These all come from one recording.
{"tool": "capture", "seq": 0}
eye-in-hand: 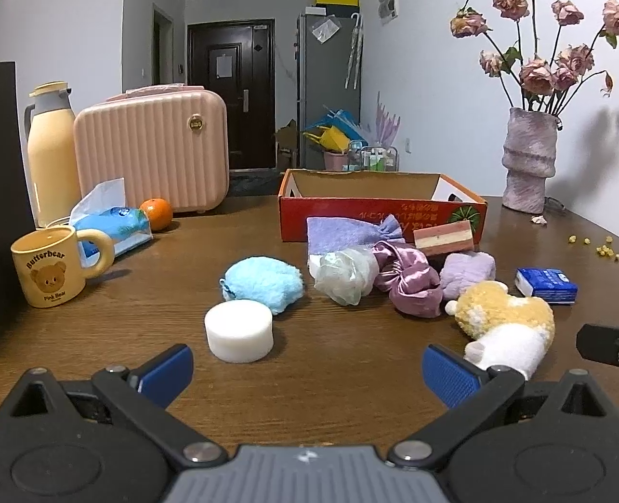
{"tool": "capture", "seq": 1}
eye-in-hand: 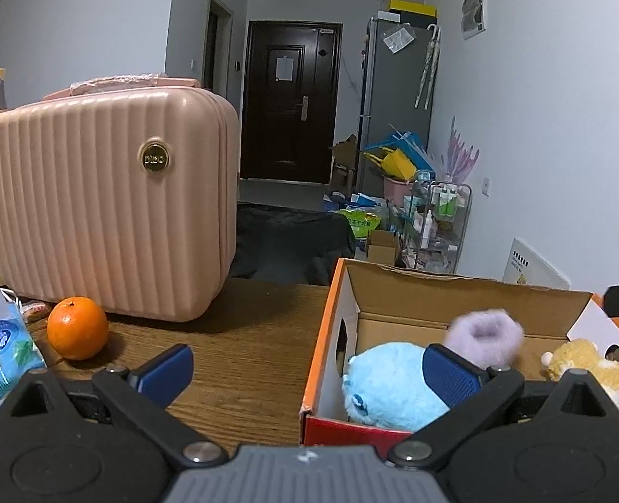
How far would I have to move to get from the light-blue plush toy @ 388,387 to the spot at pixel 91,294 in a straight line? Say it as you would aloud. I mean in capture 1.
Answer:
twelve inches
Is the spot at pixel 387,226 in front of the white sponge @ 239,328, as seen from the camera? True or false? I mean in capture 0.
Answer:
false
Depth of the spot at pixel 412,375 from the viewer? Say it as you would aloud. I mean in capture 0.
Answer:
eleven inches
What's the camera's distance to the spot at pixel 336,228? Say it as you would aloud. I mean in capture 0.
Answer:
nineteen inches
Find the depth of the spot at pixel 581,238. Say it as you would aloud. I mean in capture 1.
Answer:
thirty-five inches
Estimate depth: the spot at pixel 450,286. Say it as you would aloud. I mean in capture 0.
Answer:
fourteen inches
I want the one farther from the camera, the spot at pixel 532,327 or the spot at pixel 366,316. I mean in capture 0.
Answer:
the spot at pixel 366,316
